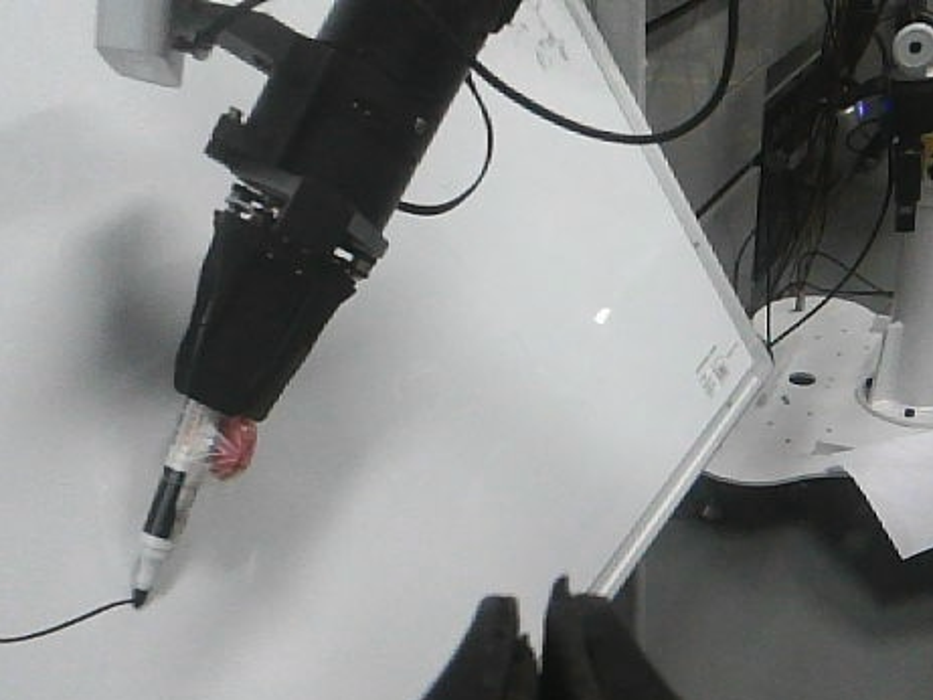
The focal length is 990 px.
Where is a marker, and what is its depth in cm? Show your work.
Position in the image: (187, 464)
Opposite edges: (139, 606), (205, 407)
Apparent span = sqrt((205 - 139)^2 + (606 - 407)^2) = 210 px
Physical span: about 8.5 cm
Distance = focal length * physical span / apparent span = 990 * 8.5 / 210 = 40.1 cm
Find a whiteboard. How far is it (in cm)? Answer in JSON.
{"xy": [496, 423], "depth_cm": 56.6}
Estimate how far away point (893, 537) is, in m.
1.786
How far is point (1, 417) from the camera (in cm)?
37.9
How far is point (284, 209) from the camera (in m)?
0.338
